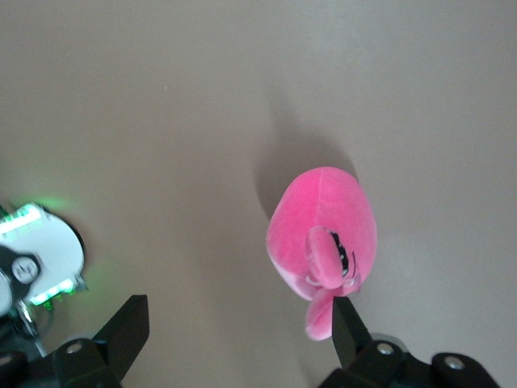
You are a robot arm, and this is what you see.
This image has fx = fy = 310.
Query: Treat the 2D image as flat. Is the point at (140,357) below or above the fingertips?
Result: In the 2D image, the point at (140,357) is below the fingertips.
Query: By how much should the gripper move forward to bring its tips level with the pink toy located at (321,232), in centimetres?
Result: Still 14.3 centimetres.
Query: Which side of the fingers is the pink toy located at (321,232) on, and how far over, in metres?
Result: It comes to 0.069 metres right.
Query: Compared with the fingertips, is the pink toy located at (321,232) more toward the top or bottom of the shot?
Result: The pink toy located at (321,232) is nearer the top of the shot than the fingertips.
